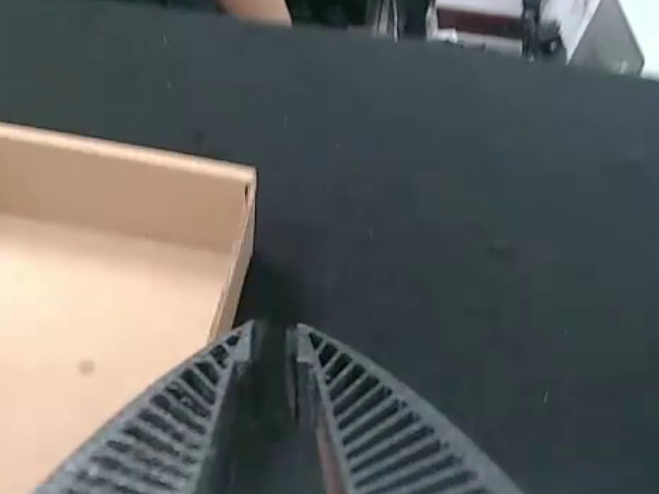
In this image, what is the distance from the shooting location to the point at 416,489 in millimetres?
89

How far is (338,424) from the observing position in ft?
0.336

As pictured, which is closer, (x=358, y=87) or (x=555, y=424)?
(x=555, y=424)

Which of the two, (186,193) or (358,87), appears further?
(358,87)

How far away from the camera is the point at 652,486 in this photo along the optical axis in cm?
23.2

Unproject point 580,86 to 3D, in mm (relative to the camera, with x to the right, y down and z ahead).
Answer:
(140, -90, 359)

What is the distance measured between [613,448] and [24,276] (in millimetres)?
238

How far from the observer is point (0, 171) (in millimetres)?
258

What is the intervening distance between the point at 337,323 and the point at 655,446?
0.414ft

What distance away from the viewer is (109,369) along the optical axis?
0.241 m

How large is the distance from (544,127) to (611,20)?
1.675 ft

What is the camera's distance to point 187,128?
1.042 ft

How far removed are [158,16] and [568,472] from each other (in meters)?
0.313

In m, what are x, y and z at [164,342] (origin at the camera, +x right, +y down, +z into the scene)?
(-0.064, 0.037, 0.249)

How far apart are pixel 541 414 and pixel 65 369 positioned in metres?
0.180

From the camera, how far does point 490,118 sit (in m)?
0.339

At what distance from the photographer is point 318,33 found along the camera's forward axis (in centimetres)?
37.0

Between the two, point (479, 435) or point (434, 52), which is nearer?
point (479, 435)

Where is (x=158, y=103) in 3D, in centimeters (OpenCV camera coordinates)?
(-8.8, -7.4, 32.6)

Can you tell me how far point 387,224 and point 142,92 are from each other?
14.7cm

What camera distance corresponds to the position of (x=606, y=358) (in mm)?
261
